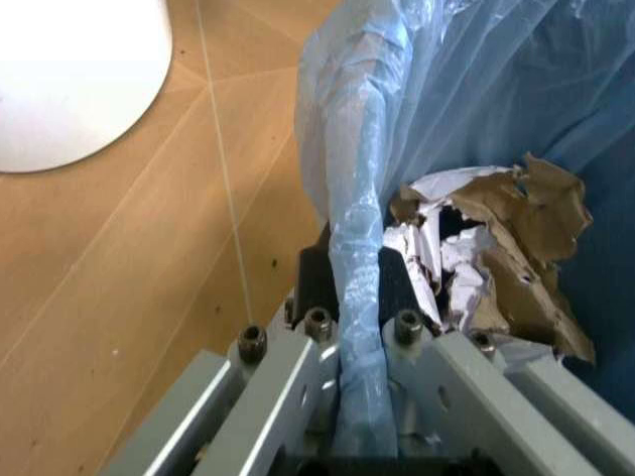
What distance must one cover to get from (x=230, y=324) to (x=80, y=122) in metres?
0.263

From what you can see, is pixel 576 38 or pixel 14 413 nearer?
pixel 576 38

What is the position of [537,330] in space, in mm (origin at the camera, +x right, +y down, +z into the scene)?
(135, 43, 198)

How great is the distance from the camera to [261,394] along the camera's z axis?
2.82 inches

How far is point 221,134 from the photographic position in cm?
47.5

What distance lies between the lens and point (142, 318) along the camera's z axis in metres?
0.380

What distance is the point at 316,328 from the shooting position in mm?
95

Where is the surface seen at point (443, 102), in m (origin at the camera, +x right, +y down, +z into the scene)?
(0.069, -0.056, 0.177)

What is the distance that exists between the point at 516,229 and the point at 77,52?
439mm

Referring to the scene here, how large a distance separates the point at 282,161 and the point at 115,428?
0.315 meters

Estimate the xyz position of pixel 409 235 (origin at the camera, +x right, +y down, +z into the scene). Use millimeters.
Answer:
(56, -1, 197)

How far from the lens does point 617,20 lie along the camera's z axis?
158mm

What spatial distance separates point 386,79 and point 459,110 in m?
0.103

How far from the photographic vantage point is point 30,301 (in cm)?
37.2

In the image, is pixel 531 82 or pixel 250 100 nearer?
pixel 531 82

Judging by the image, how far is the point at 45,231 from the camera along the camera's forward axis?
0.400m

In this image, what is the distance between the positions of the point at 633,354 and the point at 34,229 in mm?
576

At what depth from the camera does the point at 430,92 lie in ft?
0.559

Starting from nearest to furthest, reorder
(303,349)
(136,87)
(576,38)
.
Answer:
1. (303,349)
2. (576,38)
3. (136,87)

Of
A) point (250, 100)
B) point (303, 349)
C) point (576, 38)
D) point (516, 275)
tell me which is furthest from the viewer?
point (250, 100)

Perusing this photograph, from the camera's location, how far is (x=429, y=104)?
0.574ft

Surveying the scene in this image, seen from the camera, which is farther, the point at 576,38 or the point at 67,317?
the point at 67,317

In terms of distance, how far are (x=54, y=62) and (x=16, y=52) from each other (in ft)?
0.098
